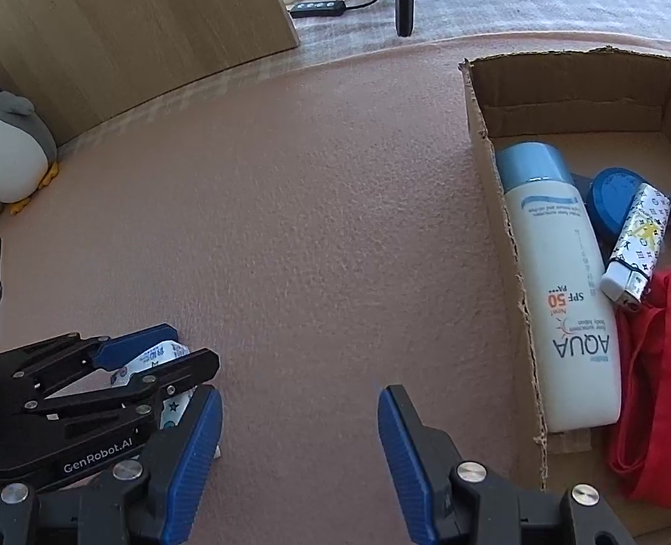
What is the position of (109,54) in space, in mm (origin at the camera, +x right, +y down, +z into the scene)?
(-256, -262, 360)

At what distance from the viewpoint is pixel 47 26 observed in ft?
1.026

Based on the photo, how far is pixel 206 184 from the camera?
0.995ft

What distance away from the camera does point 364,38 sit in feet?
1.119

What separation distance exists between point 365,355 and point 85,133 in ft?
1.631

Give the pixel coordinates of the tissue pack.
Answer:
(168, 355)

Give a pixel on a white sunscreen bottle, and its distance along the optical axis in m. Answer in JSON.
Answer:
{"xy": [564, 297], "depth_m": 0.146}

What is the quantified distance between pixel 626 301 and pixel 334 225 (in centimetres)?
17.2

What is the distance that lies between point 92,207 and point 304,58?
10.37 inches

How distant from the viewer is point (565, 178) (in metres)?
0.173

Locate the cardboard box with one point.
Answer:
[503, 258]

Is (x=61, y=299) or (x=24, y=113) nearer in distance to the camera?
(x=61, y=299)

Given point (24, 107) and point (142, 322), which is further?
point (24, 107)

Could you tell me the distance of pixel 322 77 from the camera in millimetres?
325

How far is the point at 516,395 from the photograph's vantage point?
0.168 metres

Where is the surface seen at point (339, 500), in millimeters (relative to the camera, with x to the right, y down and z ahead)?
(4, 112, 174)

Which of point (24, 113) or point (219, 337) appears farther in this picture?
point (24, 113)

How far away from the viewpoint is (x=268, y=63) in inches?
14.55

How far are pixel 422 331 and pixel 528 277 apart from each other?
65mm

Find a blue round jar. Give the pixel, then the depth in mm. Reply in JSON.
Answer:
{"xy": [615, 197], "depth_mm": 175}

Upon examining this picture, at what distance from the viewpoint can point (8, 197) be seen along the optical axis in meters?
0.397
